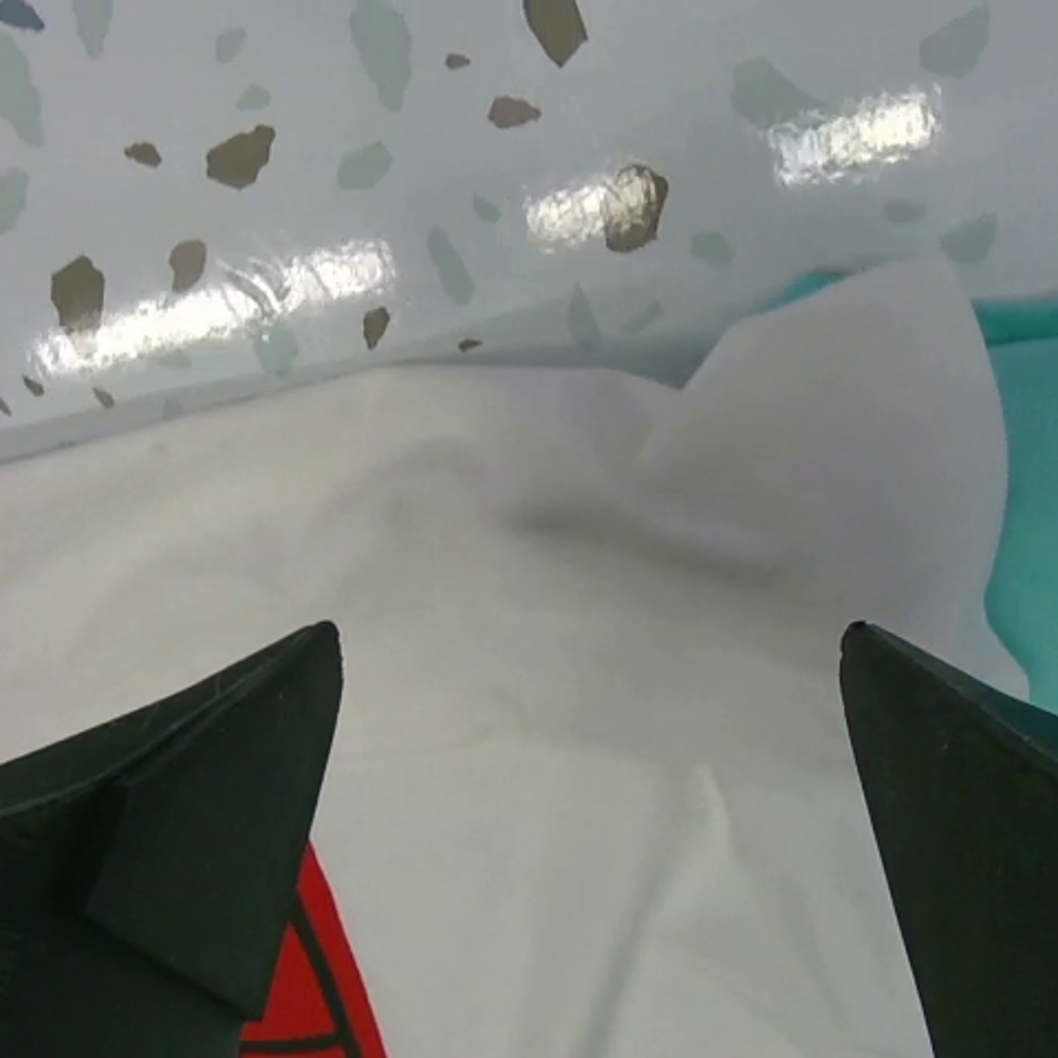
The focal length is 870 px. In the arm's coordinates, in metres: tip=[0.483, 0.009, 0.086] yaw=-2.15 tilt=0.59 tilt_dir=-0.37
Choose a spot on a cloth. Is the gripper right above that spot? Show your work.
Cloth: at (591, 578)
Spot straight below the gripper: (633, 529)
Gap right in the image: about -0.011 m
Gap up in the image: about -0.014 m
Image right, in the arm's axes = (cos(yaw), sin(yaw)) = (cos(-2.15), sin(-2.15)) = (-0.547, -0.837)
Image up, in the arm's axes = (-sin(yaw), cos(yaw)) = (0.837, -0.547)
Move = gap right * image right + gap up * image up = -0.011 * (-0.547, -0.837) + (-0.014) * (0.837, -0.547) = (-0.006, 0.017) m
New position = tip + move = (0.483, 0.009) + (-0.006, 0.017) = (0.477, 0.026) m
Length of the move = sqrt((-0.006)^2 + 0.017^2) = 0.018 m
Lined up (within 0.02 m)? 0.018 < 0.02, so yes
